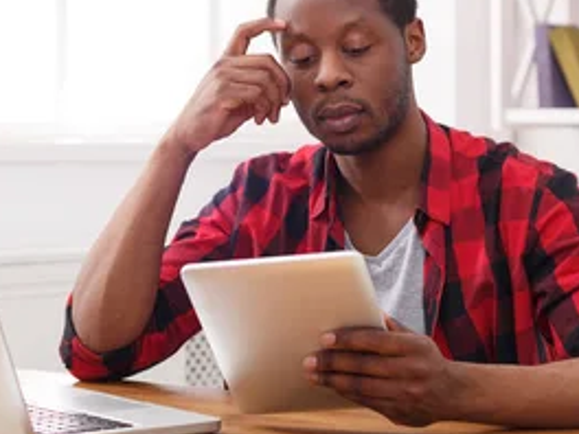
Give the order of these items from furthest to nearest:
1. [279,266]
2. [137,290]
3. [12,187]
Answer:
1. [12,187]
2. [137,290]
3. [279,266]

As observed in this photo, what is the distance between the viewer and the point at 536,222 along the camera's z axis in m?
2.09

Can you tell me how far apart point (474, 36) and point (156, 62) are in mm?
739

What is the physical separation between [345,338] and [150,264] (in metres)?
0.50

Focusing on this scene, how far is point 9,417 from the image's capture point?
1619 mm

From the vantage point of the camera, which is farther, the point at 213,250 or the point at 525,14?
the point at 525,14

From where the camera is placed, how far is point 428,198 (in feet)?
7.00

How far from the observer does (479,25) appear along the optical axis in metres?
4.09

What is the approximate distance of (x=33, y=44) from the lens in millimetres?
3840

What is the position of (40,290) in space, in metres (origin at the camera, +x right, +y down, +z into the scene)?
(-0.52, 0.15, 3.65)

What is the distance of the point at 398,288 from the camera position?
2165 mm

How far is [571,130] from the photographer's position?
4.04 m

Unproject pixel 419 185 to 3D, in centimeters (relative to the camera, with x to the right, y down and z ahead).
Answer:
(16, -4, 217)

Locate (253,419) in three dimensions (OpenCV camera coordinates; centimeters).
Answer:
(-4, 21, 184)

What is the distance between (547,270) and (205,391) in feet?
1.39

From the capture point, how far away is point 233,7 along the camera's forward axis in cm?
416

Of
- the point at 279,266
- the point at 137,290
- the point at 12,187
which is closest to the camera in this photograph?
the point at 279,266

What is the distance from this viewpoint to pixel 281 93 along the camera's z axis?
2.17 m

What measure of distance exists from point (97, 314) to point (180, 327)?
0.14 m

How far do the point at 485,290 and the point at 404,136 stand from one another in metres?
0.22

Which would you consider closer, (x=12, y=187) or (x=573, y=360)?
(x=573, y=360)

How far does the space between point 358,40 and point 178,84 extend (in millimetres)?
1971
